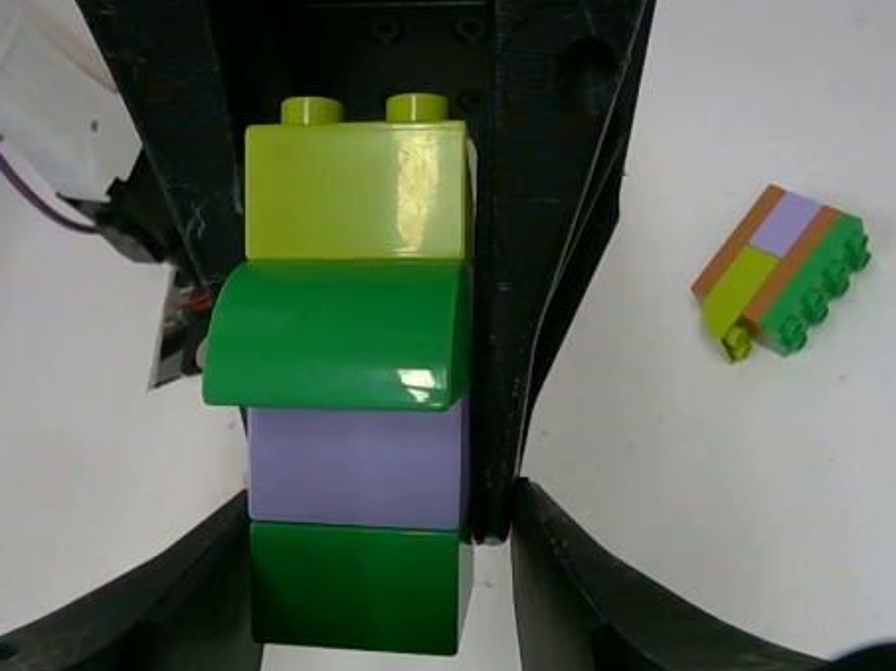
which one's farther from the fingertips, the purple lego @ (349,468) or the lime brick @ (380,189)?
the lime brick
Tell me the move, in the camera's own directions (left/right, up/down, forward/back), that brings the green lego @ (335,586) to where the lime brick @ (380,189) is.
right: 0.3 inches; up: 2.3 inches; back: 0.3 inches
